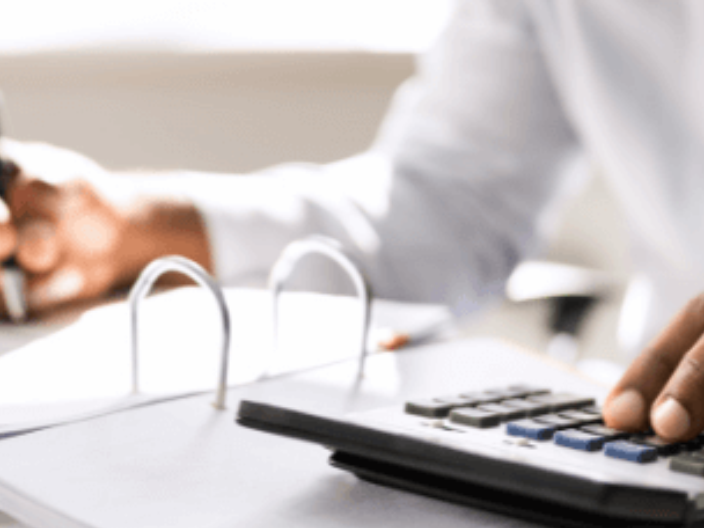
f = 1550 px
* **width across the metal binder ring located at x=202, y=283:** 1.3 inches.
